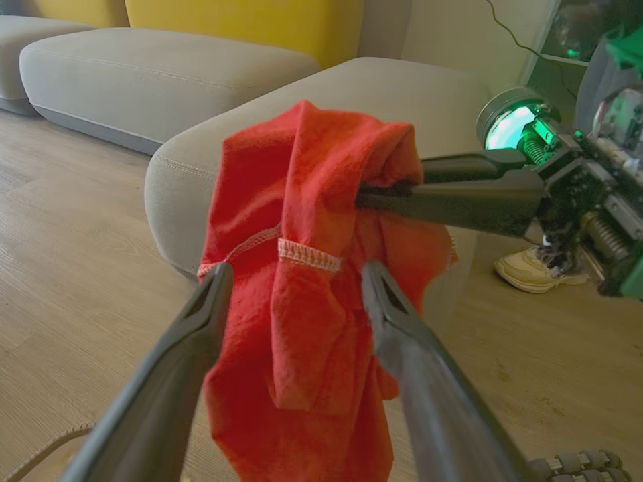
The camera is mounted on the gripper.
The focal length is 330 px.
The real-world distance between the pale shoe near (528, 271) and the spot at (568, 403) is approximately 312 mm.
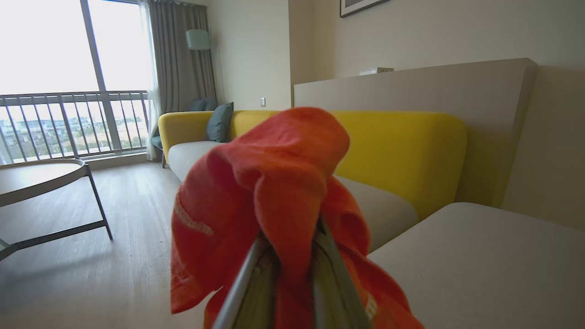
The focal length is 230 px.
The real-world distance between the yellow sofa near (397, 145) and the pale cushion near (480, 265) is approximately 530 mm.
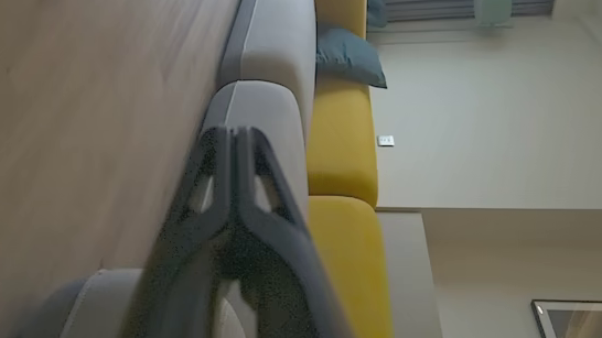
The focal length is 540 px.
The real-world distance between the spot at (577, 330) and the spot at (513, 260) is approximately 381 mm.
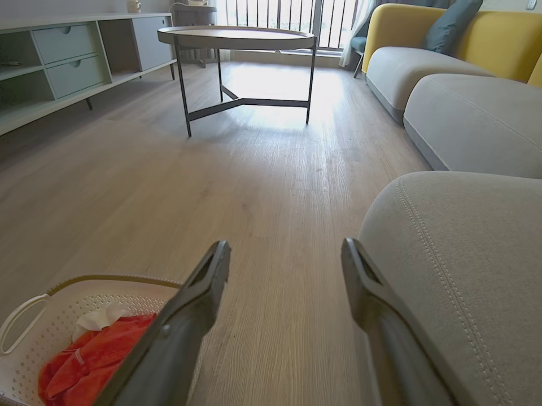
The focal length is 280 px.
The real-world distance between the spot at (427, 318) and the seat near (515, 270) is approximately 99 mm.
